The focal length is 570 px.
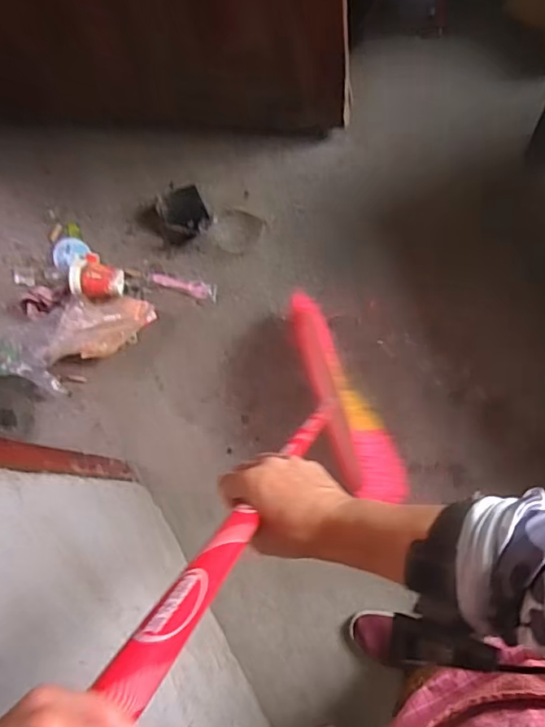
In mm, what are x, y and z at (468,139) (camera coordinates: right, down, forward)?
(393, -418, 1195)

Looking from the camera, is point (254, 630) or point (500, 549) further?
point (254, 630)

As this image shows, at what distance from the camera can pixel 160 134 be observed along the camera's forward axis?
1275 millimetres

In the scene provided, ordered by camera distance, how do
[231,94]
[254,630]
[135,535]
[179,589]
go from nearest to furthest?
[179,589] → [135,535] → [254,630] → [231,94]

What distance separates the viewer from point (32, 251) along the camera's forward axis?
124.9cm

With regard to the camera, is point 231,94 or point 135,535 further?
point 231,94

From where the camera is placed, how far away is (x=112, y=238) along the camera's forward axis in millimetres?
1257

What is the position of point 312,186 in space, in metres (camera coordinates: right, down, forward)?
(0.092, -0.325, 1.224)

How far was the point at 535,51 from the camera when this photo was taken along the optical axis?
119.2 cm

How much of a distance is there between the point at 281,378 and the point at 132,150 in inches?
20.43

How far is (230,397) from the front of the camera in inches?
45.69

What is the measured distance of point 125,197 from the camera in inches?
50.42

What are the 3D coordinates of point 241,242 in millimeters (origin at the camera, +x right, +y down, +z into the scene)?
(-46, -216, 1220)

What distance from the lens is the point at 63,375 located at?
1.175m

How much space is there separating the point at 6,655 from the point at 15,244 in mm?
883

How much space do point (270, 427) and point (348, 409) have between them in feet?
0.539

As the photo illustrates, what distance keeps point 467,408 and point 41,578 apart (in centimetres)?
81.0

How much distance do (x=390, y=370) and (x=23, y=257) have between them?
0.726 metres

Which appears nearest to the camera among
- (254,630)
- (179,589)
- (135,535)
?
(179,589)

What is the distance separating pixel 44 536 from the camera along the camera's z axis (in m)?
0.716

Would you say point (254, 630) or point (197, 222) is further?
point (197, 222)

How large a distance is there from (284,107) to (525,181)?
47.1 centimetres

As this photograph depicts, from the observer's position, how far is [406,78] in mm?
1252
